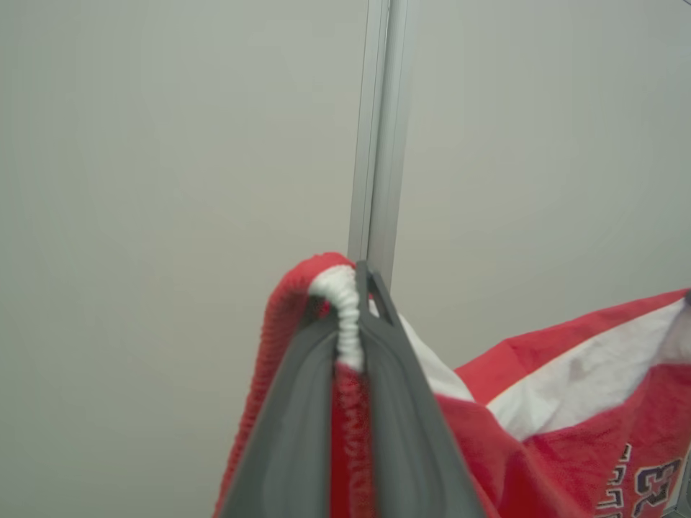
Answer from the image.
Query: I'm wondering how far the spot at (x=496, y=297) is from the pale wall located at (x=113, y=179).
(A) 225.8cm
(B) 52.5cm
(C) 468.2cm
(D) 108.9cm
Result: (B) 52.5cm
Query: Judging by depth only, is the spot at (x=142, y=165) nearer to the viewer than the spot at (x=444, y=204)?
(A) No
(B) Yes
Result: (B) Yes
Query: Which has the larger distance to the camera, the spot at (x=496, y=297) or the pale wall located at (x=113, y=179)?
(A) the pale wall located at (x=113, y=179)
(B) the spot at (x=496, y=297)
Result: (B) the spot at (x=496, y=297)
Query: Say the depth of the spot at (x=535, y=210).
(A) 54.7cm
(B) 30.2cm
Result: (A) 54.7cm
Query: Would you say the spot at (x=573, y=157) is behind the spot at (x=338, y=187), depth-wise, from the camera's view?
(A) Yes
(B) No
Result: (A) Yes
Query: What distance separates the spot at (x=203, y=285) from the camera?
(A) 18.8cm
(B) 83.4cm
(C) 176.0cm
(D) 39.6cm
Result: (D) 39.6cm
